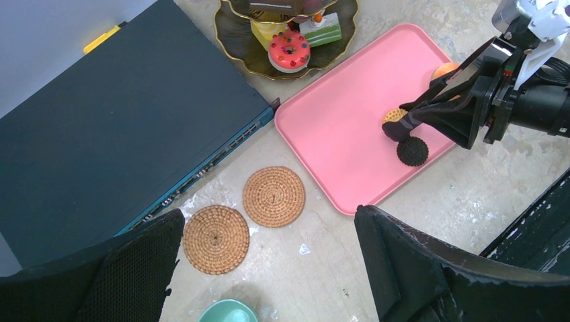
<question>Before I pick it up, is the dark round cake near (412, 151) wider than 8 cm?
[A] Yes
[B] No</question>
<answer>[B] No</answer>
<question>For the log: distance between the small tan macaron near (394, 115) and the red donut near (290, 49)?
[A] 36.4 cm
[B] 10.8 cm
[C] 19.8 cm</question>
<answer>[C] 19.8 cm</answer>
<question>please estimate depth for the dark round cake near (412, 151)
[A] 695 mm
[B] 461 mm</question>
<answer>[B] 461 mm</answer>
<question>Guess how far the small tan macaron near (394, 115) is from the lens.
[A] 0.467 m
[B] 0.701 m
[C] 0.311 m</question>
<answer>[A] 0.467 m</answer>
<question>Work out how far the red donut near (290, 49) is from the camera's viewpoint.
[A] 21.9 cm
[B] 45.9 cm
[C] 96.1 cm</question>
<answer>[B] 45.9 cm</answer>
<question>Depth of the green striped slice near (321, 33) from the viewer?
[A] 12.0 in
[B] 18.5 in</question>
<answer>[B] 18.5 in</answer>
